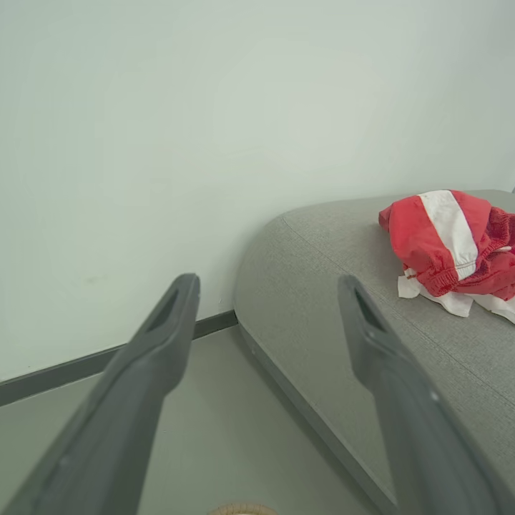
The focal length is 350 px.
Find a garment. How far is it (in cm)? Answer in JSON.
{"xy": [468, 256], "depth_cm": 35.2}
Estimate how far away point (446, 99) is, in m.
0.793
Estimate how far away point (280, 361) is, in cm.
57.4
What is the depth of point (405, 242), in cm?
42.3
